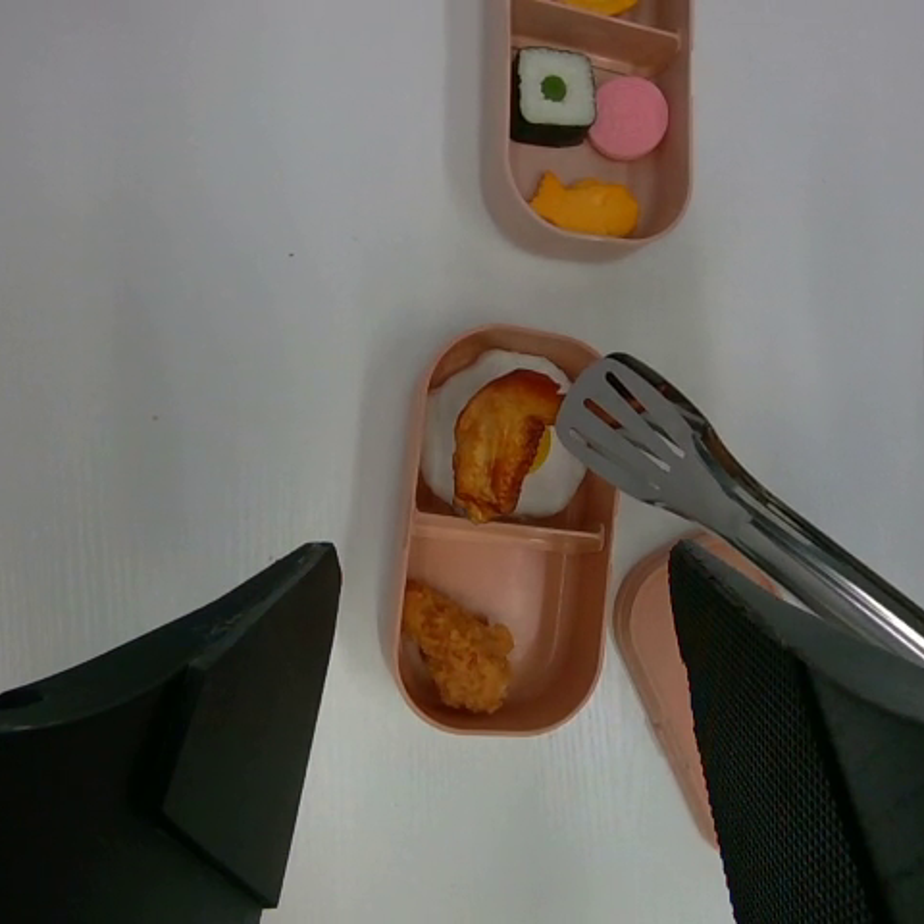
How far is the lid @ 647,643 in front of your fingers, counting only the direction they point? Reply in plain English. The forward offset of the lid @ 647,643 from the gripper's fingertips along the approach axis is 10.6 cm.
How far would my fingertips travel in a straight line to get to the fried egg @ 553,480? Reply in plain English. The separation between the fingertips and the fried egg @ 553,480 measures 24.1 cm.
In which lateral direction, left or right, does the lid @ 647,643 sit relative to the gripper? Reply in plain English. To bring the tool in line with the lid @ 647,643, nudge it right.
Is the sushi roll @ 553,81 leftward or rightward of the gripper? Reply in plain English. For alignment with the sushi roll @ 553,81, the direction of travel is right.
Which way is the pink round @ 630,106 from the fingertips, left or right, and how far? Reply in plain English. To be in line with the pink round @ 630,106, the fingertips should slide 6.8 cm to the right.
